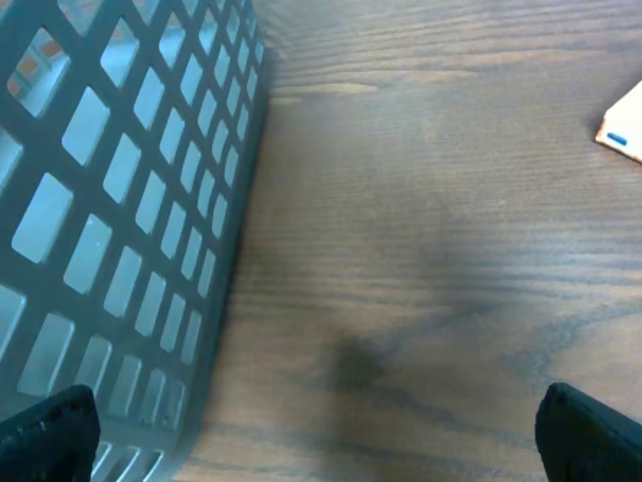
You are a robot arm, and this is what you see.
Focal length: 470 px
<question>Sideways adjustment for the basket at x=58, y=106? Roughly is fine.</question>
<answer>I'd say 8 centimetres to the left.</answer>
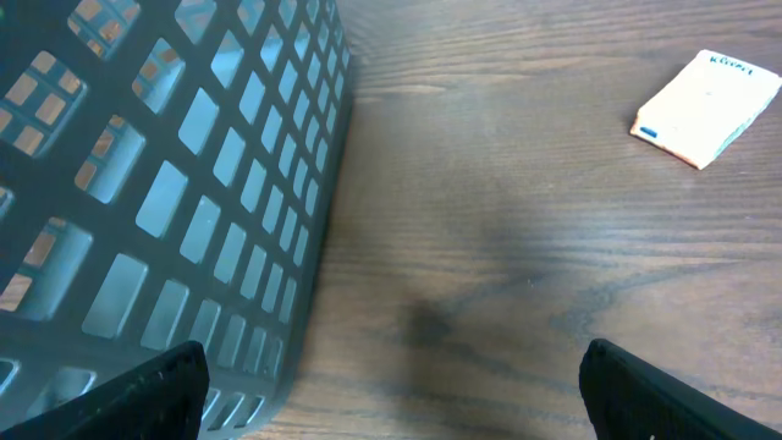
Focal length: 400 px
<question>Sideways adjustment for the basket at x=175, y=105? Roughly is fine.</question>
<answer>I'd say 8 centimetres to the left.</answer>
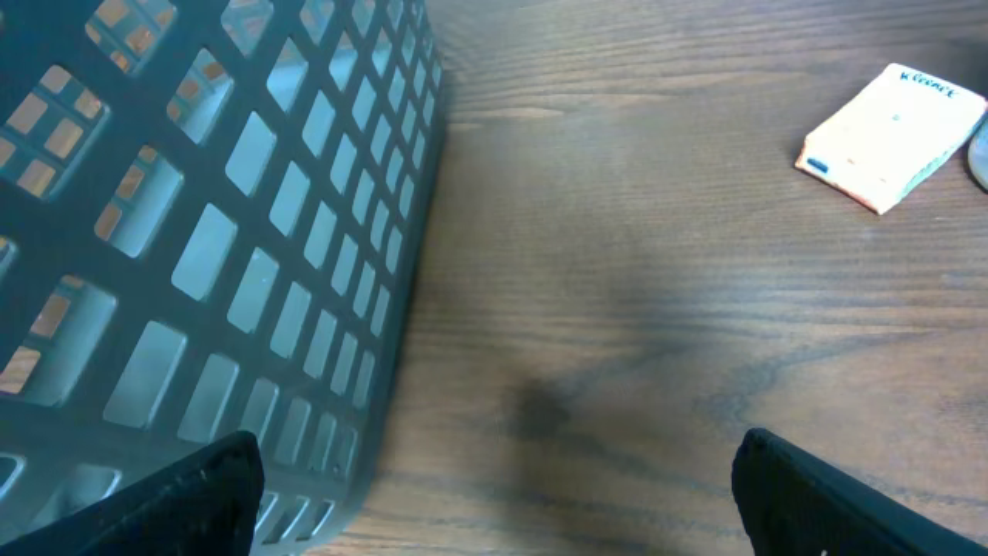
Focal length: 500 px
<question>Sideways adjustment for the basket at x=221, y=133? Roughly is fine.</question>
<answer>I'd say 8 centimetres to the left.</answer>
